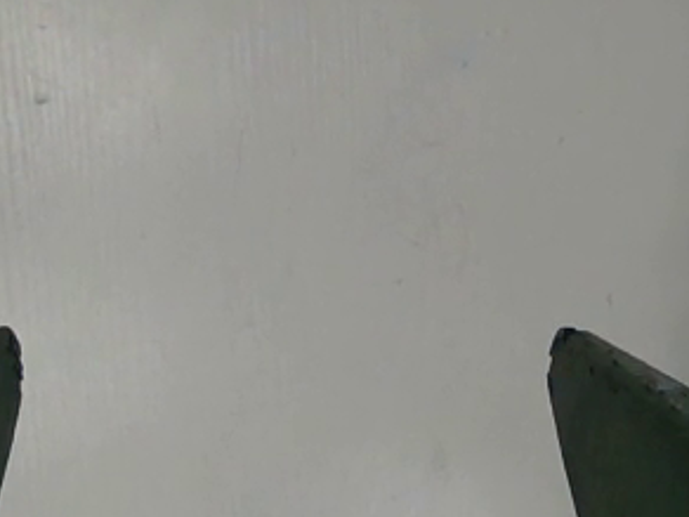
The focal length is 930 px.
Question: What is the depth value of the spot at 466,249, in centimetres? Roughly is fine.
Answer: Approximately 42 cm.

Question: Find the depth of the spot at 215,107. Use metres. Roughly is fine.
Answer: Approximately 0.33 m.

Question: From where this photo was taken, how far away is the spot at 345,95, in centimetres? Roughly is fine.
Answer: Approximately 36 cm.

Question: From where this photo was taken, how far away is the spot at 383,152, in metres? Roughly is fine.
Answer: Approximately 0.38 m.

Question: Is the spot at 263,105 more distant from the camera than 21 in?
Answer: No.

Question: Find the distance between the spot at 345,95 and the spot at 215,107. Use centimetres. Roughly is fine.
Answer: Approximately 6 cm.

